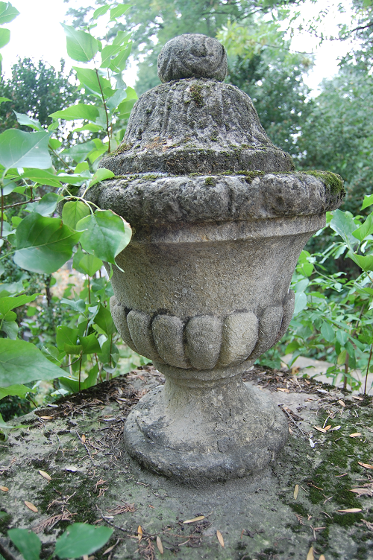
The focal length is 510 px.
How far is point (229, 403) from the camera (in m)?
0.931
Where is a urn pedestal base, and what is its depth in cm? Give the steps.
Pixel: (204, 427)
Edges: (125, 429), (286, 424)
Size in the image = sqrt((286 - 125)^2 + (429 - 424)^2) = 161 px
Physical size ≈ 28.4 cm
Depth = focal length * physical size / size in the image = 510 * 28.4 / 161 = 90.0 cm
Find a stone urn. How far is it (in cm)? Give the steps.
Pixel: (206, 265)
Edges: (206, 38), (206, 477)
Size in the image = 477 - 38 = 439 px
Physical size ≈ 70.4 cm
Depth = focal length * physical size / size in the image = 510 * 70.4 / 439 = 81.8 cm
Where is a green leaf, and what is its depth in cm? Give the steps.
Pixel: (43, 243)
Edges: (14, 255), (77, 232)
Size in the image = sqrt((77 - 14)^2 + (255 - 232)^2) = 67 px
Physical size ≈ 8.6 cm
Depth = focal length * physical size / size in the image = 510 * 8.6 / 67 = 65.5 cm
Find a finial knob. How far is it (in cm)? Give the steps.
Pixel: (192, 58)
Edges: (158, 59), (226, 56)
Size in the image = sqrt((226 - 158)^2 + (59 - 56)^2) = 68 px
Physical size ≈ 11.6 cm
Depth = focal length * physical size / size in the image = 510 * 11.6 / 68 = 87.0 cm
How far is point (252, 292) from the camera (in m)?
0.820
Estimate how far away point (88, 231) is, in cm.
65.6
